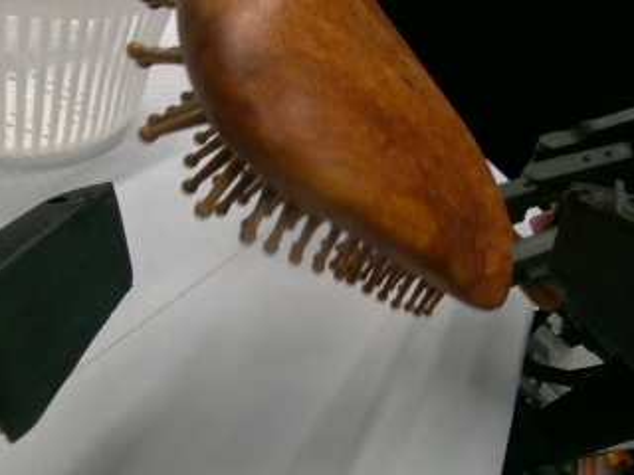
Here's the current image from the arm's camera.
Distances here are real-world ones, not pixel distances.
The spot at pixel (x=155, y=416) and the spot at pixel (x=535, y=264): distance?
16.1 centimetres

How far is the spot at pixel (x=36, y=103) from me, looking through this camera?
17.9 centimetres

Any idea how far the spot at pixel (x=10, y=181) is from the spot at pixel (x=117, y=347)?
9.5 centimetres

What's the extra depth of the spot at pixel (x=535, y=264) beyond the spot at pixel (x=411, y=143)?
7.2 centimetres

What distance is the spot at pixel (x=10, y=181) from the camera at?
19.7 centimetres

